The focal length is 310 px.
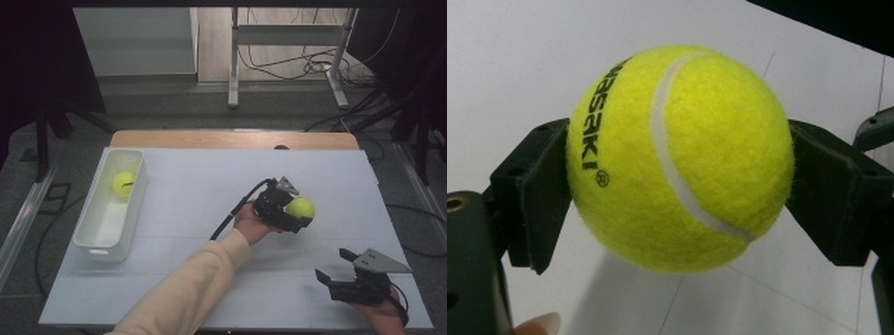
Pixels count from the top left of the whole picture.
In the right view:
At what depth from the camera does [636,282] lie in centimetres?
15.4

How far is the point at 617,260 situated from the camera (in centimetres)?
15.8

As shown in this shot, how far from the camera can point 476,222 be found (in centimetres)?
6.4

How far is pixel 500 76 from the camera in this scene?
0.204 m

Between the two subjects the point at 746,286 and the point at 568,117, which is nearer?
the point at 746,286

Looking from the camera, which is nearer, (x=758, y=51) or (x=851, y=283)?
(x=851, y=283)

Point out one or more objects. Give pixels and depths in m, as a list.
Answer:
- ball (679, 157): 0.074 m

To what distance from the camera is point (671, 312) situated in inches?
5.92

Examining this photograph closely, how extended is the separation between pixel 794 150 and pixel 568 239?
0.382ft

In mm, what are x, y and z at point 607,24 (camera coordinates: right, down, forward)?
(-52, -118, 252)

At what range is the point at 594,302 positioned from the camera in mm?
145

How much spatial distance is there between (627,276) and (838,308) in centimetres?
11.4

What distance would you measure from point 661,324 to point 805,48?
0.850 ft

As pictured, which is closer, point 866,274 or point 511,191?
point 511,191

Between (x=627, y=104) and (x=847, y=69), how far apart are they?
10.61 inches

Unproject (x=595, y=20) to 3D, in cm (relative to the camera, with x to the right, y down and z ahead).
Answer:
(-6.2, -12.1, 25.2)

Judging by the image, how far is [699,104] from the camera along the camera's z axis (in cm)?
7.5

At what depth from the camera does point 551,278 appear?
0.147 meters
